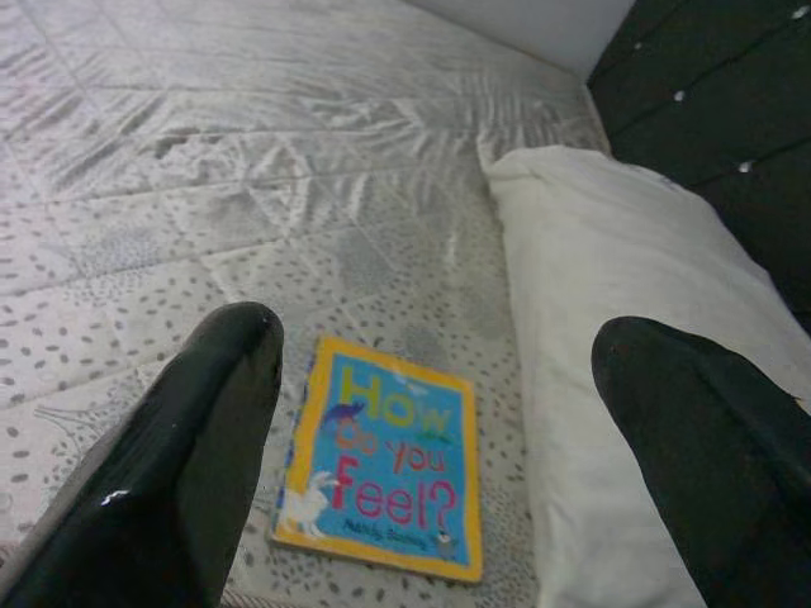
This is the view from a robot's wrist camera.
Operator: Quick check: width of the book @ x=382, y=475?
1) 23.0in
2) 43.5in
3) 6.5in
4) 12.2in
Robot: 3)
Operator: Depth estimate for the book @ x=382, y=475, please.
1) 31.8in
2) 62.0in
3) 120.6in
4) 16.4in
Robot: 4)
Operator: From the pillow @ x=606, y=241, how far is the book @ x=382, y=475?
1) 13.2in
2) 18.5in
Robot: 1)
